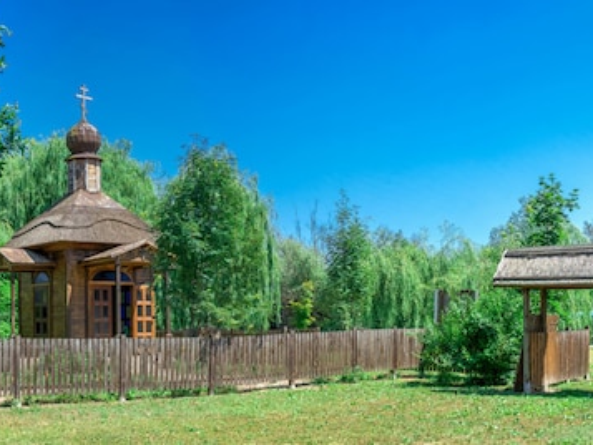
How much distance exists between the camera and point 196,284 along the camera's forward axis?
2143 centimetres

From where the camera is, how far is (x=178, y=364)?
19.7 metres

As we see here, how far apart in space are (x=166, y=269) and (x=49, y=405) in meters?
5.21

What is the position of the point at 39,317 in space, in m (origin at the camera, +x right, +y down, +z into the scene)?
(-7.75, 2.88, 26.97)

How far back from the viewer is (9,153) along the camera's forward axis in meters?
13.0

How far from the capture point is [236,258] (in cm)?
2138

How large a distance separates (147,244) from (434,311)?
11.0m

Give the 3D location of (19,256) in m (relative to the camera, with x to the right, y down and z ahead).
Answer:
(-7.80, 0.96, 25.14)

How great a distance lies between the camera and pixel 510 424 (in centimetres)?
1438

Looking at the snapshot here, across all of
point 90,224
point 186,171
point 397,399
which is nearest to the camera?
point 397,399

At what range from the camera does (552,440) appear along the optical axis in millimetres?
12506

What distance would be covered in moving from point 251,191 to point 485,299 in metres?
10.3

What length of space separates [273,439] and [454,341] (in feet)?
31.0

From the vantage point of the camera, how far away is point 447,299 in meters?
28.7

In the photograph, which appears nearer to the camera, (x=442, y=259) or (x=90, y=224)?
(x=90, y=224)

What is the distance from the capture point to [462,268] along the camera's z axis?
112ft

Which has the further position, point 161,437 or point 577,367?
point 577,367

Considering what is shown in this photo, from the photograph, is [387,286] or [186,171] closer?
[186,171]

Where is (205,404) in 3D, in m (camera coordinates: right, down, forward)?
(-1.81, 3.60, 17.95)

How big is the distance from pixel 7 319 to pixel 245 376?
1398 cm

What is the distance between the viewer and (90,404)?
1800 cm

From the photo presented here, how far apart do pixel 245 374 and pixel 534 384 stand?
635 cm

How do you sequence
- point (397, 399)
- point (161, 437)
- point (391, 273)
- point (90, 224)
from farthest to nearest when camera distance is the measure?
point (391, 273) > point (90, 224) > point (397, 399) > point (161, 437)
